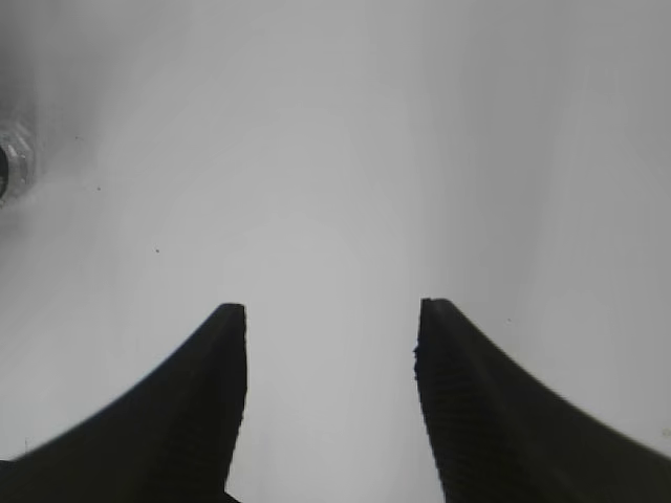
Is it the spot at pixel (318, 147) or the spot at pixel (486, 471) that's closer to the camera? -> spot at pixel (486, 471)
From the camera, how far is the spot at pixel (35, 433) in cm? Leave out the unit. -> 38.5
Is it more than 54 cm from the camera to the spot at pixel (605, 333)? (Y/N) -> N
